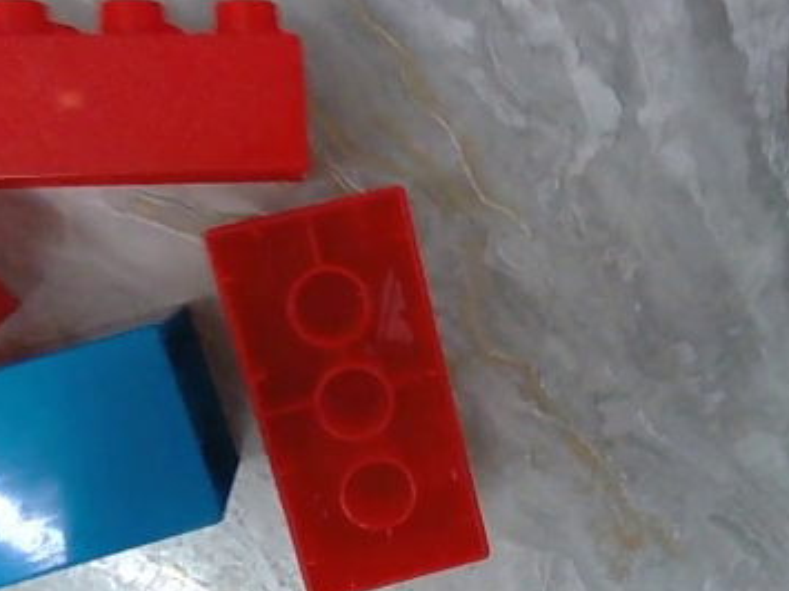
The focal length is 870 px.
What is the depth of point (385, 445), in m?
0.144
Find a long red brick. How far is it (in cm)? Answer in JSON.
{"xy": [61, 85], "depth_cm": 11.7}
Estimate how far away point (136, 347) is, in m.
0.125
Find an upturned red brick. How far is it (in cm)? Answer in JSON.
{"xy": [343, 392], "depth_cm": 14.2}
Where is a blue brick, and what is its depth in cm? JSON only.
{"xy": [72, 452], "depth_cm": 12.6}
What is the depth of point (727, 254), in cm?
16.9
